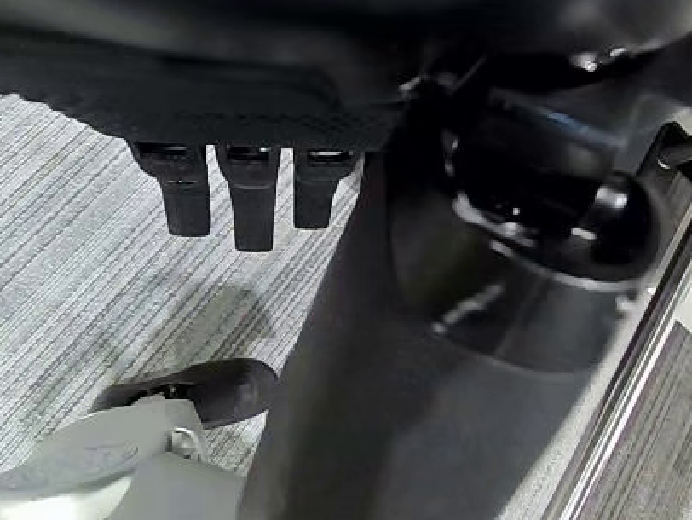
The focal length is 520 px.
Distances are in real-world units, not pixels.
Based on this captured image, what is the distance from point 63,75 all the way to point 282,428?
0.211ft

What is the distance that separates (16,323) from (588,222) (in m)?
0.592

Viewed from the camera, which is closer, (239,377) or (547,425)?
(547,425)

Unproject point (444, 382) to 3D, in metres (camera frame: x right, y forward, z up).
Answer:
(0.013, 0.071, -0.016)

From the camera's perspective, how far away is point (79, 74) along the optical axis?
59mm

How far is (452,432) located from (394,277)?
2.3cm

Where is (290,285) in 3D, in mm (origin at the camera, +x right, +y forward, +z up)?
(-68, 623, -31)

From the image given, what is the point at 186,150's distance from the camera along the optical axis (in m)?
0.109

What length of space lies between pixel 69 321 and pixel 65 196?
0.135m

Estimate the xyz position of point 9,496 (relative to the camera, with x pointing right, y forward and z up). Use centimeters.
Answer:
(-16.0, 24.0, -11.2)

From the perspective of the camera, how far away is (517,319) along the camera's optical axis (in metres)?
0.066

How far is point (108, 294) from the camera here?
552 millimetres

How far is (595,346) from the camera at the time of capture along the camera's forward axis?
6.9 centimetres

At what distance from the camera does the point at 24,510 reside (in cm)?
23.3

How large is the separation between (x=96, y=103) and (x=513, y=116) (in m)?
0.055

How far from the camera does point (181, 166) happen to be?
117mm

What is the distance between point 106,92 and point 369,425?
5.8cm

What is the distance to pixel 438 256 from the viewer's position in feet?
0.220

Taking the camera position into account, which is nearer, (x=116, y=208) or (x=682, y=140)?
(x=116, y=208)

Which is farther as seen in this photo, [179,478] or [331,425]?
[179,478]

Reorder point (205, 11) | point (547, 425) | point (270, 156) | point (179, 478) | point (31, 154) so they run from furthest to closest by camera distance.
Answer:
point (31, 154)
point (179, 478)
point (270, 156)
point (547, 425)
point (205, 11)

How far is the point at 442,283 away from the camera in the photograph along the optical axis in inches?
2.65

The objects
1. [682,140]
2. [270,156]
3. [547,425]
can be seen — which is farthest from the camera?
[682,140]
